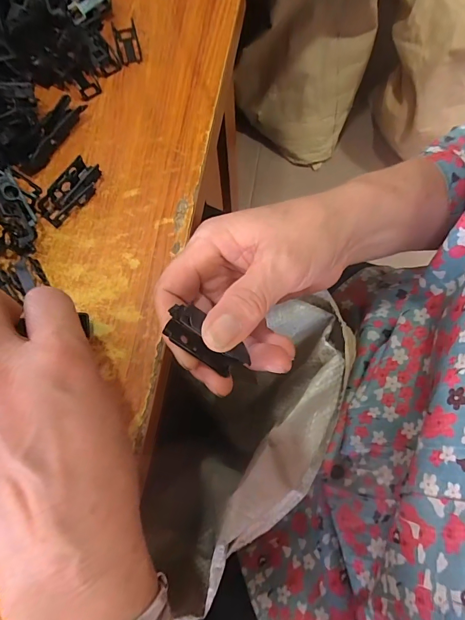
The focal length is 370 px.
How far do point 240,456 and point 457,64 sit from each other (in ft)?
2.63

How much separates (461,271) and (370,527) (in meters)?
0.21

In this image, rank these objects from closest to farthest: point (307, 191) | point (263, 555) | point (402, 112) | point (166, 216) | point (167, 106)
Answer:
point (166, 216) → point (167, 106) → point (263, 555) → point (402, 112) → point (307, 191)

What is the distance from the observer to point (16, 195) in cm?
25.6

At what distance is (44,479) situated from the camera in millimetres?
150

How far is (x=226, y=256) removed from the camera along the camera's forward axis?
0.21 metres

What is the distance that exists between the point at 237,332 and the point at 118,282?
4.52 inches

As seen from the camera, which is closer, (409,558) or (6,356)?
(6,356)

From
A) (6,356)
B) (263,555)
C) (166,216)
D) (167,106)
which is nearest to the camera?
(6,356)

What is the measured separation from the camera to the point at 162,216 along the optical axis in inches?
10.70

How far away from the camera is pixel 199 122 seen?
29.5cm

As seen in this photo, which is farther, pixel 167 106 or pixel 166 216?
pixel 167 106

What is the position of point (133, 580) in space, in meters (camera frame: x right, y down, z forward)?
(-0.041, 0.111, 0.153)

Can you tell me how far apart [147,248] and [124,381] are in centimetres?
9.3

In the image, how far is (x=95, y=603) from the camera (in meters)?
0.14

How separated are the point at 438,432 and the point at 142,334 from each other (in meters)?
0.19

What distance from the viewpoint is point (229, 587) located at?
328mm

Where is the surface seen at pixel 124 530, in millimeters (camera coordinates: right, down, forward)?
(-47, 97, 163)

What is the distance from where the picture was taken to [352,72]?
879 mm

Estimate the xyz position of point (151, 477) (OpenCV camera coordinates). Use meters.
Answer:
(-0.094, 0.194, 0.431)

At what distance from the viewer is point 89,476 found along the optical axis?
157 mm

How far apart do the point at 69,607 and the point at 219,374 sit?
11.6 centimetres
